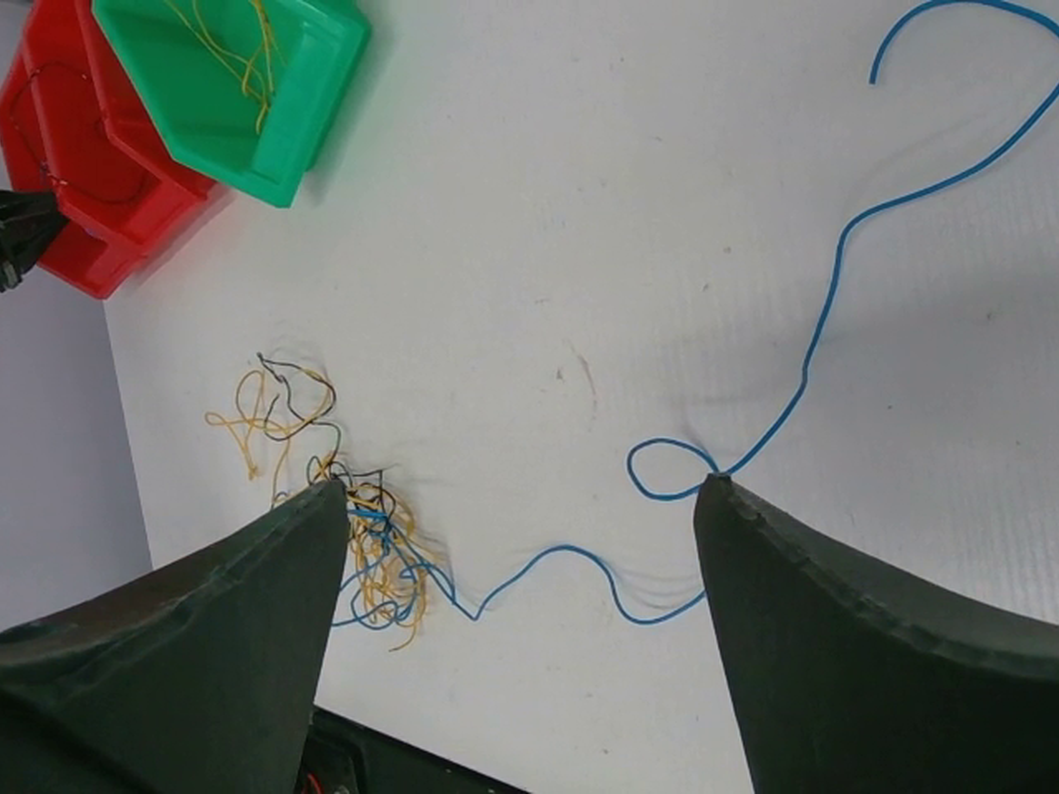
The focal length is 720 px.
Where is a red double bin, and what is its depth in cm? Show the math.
Position in the image: (80, 141)
Edge pixels: (15, 58), (150, 257)
Size in pixels = √((150 − 15)² + (257 − 58)²) = 240 px
Actual size ≈ 18.9 cm
Distance from the camera = focal length × actual size ÷ size in pixels = 720 × 18.9 ÷ 240 = 56.7 cm
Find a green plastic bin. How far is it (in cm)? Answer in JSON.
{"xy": [202, 111], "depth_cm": 42.8}
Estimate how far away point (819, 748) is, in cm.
8.8
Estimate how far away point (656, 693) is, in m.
0.33
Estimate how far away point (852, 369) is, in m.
0.25
